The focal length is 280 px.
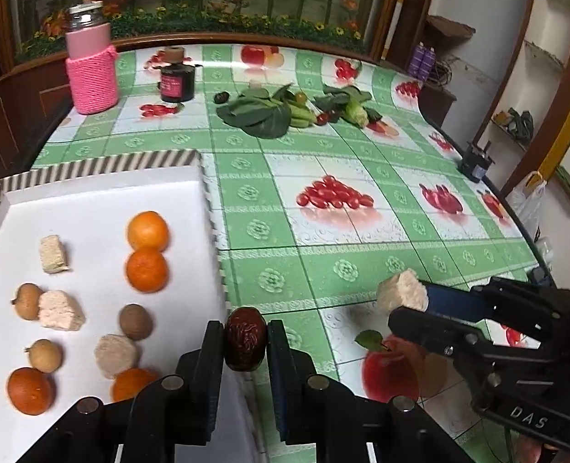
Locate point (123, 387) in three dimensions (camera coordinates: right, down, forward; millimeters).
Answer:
(-83, 82, 113)

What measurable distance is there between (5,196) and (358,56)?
4.941 ft

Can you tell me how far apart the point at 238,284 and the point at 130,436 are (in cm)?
16.0

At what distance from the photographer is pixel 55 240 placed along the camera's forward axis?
15.8 centimetres

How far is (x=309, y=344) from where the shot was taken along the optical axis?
18.5 centimetres

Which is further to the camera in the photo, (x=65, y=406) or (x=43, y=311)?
(x=43, y=311)

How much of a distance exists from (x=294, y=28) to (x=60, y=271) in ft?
4.63

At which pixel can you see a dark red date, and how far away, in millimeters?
(244, 339), 107 millimeters

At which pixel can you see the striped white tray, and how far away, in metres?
(89, 171), 0.213 metres

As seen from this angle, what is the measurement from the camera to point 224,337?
10.8cm

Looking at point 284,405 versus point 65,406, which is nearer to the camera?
point 284,405

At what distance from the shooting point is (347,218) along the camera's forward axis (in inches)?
11.23

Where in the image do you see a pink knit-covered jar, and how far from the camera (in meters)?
[90,59], 0.273 meters

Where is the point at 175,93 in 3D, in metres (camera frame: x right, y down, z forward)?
(-0.162, -0.221, 0.380)

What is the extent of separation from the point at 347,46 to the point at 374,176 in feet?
4.21

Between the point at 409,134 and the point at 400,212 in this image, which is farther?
the point at 409,134

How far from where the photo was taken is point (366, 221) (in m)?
0.29

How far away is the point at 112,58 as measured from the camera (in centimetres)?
30.4

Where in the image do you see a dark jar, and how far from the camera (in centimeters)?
(177, 81), 36.6 centimeters

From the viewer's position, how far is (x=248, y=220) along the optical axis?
9.93 inches

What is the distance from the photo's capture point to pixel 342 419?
6.1cm
